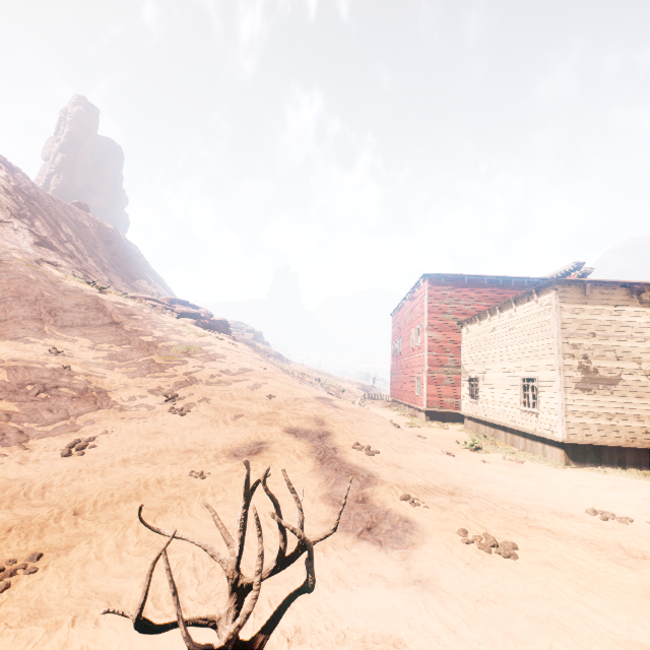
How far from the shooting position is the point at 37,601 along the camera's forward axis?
3555 millimetres

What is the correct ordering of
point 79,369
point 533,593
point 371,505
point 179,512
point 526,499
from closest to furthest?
point 533,593 → point 179,512 → point 371,505 → point 526,499 → point 79,369

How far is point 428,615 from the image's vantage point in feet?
12.1

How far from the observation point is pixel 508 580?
444 centimetres

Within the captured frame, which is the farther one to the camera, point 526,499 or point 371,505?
point 526,499

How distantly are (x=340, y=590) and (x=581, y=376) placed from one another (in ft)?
42.5

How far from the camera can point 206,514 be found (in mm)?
5586

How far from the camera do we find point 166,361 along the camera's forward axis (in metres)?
13.6

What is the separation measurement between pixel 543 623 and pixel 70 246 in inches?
1608

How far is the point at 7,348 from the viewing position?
10367mm

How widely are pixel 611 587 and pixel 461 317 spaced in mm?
21481

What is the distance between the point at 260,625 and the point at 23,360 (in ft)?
36.0

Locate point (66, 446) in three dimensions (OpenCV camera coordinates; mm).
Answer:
(-6061, 2846, 7621)

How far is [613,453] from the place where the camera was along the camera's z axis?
12.1m

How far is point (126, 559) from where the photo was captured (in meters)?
4.35

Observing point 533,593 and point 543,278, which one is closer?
point 533,593

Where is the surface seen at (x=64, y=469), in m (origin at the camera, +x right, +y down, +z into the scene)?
(-5.44, 3.02, 6.78)

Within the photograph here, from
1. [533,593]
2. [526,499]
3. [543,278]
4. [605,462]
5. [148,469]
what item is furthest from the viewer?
[543,278]

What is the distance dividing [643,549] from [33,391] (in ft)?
46.6

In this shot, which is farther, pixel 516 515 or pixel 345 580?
pixel 516 515

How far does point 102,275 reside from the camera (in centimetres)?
3769

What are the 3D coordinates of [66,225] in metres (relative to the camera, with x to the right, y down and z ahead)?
(-34.62, -13.26, 43.53)

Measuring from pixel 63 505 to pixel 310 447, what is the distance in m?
5.28
